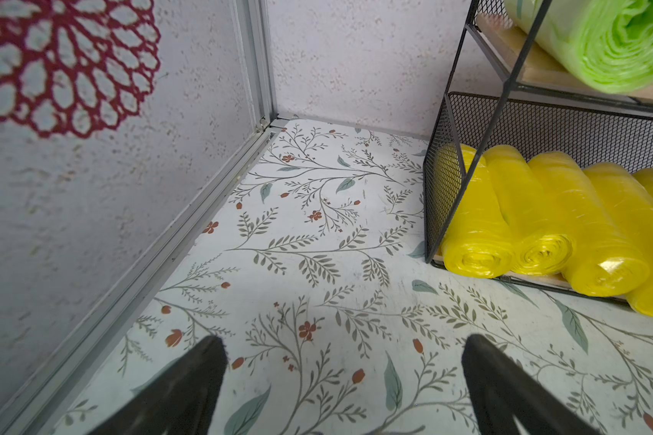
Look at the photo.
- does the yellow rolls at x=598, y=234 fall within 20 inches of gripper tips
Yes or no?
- yes
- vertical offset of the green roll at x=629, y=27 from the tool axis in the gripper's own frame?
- up by 4.0 inches
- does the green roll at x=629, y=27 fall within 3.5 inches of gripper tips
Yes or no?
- no
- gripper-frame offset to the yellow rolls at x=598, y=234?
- right by 7.6 inches; down by 0.9 inches; forward by 4.2 inches
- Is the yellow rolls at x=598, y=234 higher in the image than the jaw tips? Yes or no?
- yes
